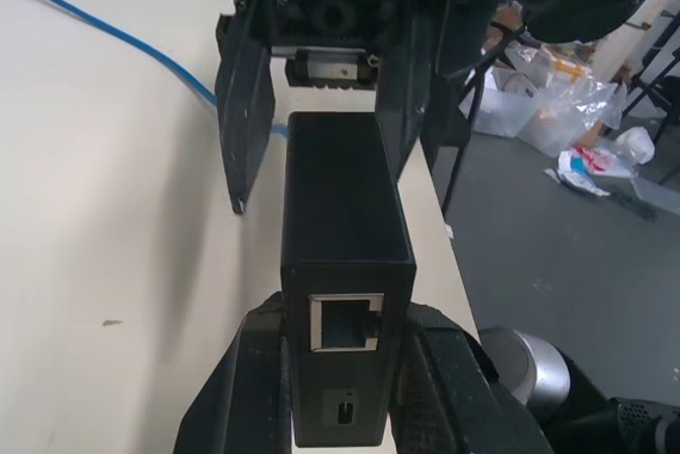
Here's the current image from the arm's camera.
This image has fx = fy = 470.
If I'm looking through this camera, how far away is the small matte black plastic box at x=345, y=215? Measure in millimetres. Around 79 mm
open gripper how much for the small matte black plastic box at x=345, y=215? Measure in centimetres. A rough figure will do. Around 2 cm
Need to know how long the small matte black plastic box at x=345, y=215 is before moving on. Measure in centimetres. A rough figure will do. Around 7 cm
